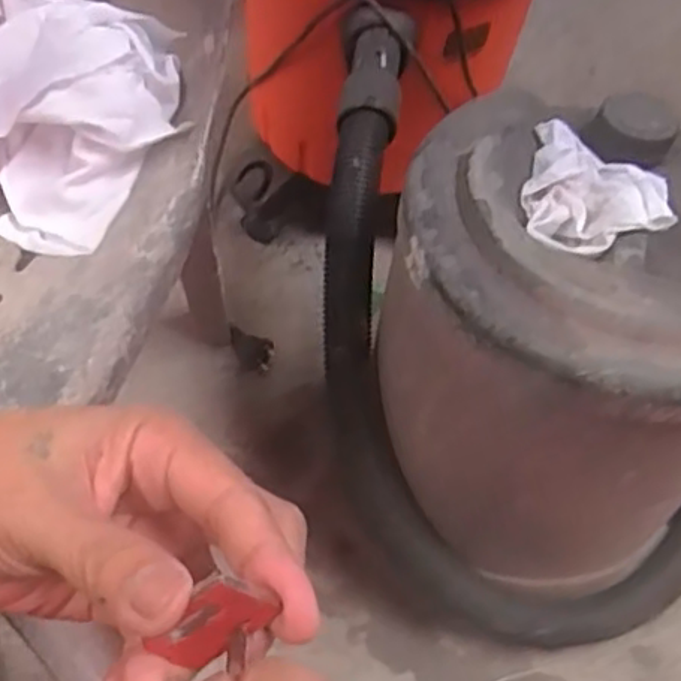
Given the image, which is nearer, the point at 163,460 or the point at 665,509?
the point at 163,460

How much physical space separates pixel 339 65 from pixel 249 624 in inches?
27.20

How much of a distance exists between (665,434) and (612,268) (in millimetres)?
110

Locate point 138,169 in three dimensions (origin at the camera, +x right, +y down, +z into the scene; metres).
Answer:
(-0.129, -0.108, 0.546)

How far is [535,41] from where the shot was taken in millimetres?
1312

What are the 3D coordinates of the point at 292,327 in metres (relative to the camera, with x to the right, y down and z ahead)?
(-0.057, -0.015, 1.006)

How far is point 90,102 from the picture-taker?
515 mm

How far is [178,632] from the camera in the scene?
0.227m

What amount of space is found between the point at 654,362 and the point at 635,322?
1.08 inches

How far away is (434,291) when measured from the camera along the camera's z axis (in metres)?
0.558

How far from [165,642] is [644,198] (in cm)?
46.6

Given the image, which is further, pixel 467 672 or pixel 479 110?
pixel 467 672

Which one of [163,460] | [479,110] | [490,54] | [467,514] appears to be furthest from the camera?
[490,54]

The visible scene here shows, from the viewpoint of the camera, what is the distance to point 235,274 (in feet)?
3.356

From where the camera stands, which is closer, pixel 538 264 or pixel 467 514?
pixel 538 264

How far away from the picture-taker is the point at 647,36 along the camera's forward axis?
134.7 cm

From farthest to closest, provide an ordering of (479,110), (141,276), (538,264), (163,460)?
(479,110) > (538,264) > (141,276) > (163,460)

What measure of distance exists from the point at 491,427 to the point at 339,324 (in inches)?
6.36

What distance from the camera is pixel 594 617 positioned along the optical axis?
75.5cm

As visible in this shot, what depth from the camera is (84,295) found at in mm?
477

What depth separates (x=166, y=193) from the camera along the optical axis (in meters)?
0.527

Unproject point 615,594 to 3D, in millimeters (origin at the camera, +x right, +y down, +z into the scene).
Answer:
(247, 230, 771)

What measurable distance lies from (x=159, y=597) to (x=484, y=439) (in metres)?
0.427
